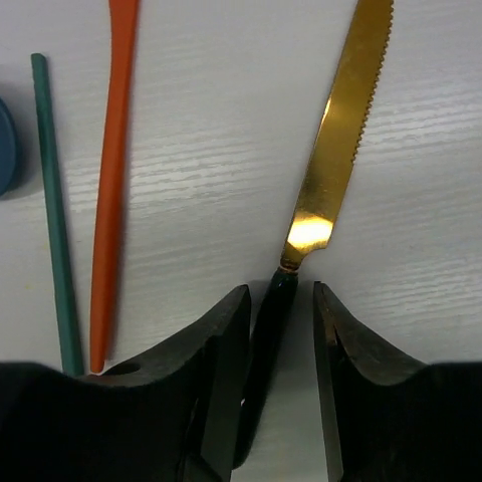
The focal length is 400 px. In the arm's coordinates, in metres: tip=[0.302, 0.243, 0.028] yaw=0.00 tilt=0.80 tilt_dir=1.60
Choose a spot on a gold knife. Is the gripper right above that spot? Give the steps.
Gold knife: pixel (337, 152)
Spot straight below the gripper: (281, 295)
Gap right in the image ≈ 0.022 m
Gap up in the image ≈ 0.052 m
Image right, in the arm's axes = (cos(yaw), sin(yaw)) = (cos(0.00), sin(0.00)) = (1.000, 0.000)
Image up, in the arm's axes = (-sin(yaw), cos(yaw)) = (0.000, 1.000)
Move = gap right × image right + gap up × image up = 0.022 × (1.000, 0.000) + 0.052 × (0.000, 1.000) = (0.022, 0.052) m
Goal = tip + move = (0.302, 0.243) + (0.022, 0.052) = (0.324, 0.295) m
Distance to move = √(0.022² + 0.052²) = 0.056 m
Lined up (within 0.02 m)? 0.056 ≥ 0.02, so no
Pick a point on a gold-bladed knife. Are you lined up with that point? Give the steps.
Gold-bladed knife: pixel (333, 171)
Spot straight below the gripper: (281, 295)
Gap right in the image ≈ 0.020 m
Gap up in the image ≈ 0.045 m
Image right, in the arm's axes = (cos(yaw), sin(yaw)) = (cos(0.00), sin(0.00)) = (1.000, 0.000)
Image up, in the arm's axes = (-sin(yaw), cos(yaw)) = (0.000, 1.000)
Move = gap right × image right + gap up × image up = 0.020 × (1.000, 0.000) + 0.045 × (0.000, 1.000) = (0.020, 0.045) m
Goal = tip + move = (0.302, 0.243) + (0.020, 0.045) = (0.322, 0.288) m
Distance to move = √(0.020² + 0.045²) = 0.049 m
Lined up (within 0.02 m)? 0.049 ≥ 0.02, so no
